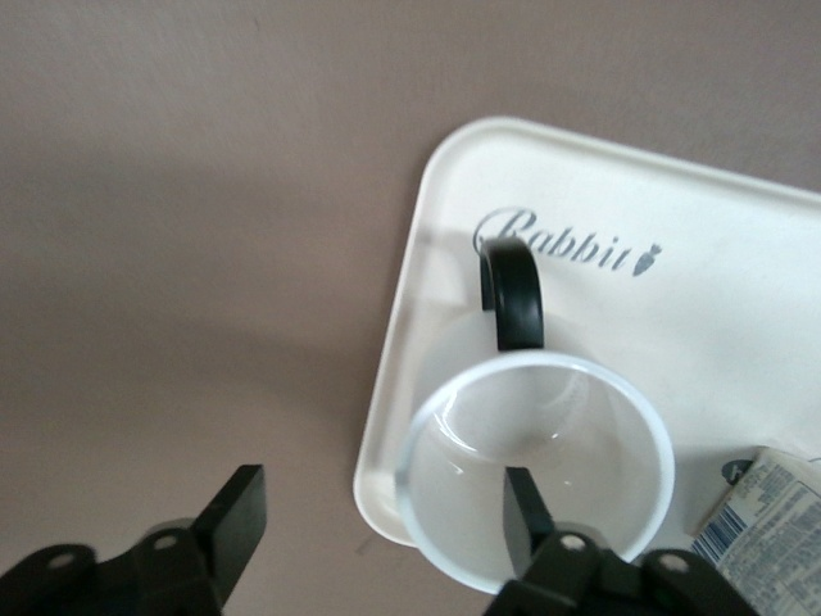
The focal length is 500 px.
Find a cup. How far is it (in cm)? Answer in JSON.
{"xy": [500, 403], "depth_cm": 25.2}
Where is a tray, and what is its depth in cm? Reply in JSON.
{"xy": [680, 268], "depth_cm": 23.2}
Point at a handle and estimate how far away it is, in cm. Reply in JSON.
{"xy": [511, 291], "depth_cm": 16.5}
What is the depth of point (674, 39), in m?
0.211
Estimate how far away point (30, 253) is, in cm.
24.7
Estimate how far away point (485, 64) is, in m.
0.217
